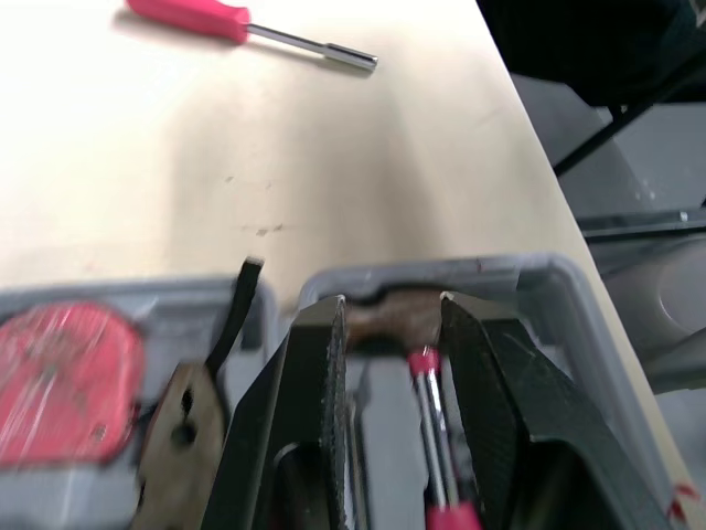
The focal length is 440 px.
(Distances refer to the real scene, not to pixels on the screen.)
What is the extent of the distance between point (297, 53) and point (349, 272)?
170mm

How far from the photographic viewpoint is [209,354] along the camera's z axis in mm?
167

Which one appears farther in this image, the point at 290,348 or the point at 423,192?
the point at 423,192

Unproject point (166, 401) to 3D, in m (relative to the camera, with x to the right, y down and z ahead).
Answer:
(-0.068, 0.048, 0.154)

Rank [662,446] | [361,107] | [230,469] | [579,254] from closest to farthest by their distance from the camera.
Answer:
1. [230,469]
2. [662,446]
3. [579,254]
4. [361,107]

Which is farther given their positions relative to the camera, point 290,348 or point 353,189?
point 353,189

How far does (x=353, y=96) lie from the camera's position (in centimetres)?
25.8

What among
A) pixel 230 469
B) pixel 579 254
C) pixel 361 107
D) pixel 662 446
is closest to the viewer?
pixel 230 469

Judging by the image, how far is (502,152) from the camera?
0.24 m

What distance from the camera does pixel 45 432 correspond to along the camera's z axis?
0.471 ft

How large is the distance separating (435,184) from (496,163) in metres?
0.04

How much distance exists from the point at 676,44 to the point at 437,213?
0.85 metres

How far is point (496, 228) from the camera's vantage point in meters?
0.22

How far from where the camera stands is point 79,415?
146 millimetres

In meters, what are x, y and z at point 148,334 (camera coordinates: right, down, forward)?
(-0.081, 0.026, 0.169)

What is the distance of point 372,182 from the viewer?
228 mm

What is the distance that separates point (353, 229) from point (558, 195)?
112mm

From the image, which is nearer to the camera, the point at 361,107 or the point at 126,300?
the point at 126,300

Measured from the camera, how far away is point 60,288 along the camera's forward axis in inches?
6.78

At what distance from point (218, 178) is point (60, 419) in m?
0.13

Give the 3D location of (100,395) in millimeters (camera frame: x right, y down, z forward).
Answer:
(-89, 45, 150)

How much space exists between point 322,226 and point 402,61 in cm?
13.5

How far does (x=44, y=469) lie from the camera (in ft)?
0.46
